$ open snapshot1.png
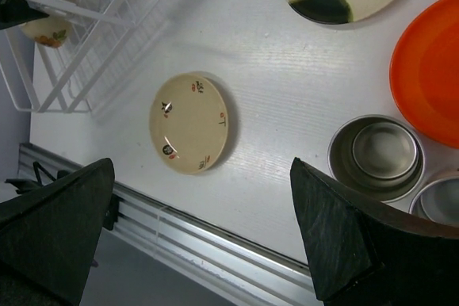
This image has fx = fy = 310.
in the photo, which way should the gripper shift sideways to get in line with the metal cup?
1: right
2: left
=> 1: right
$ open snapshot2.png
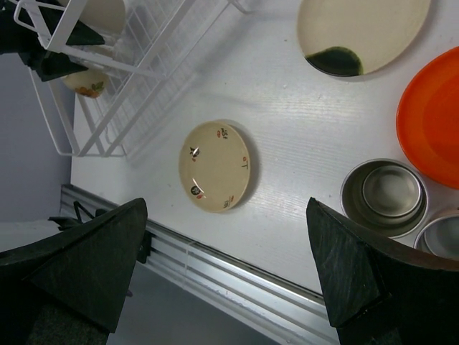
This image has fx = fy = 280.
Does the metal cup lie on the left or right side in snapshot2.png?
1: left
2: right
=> 2: right
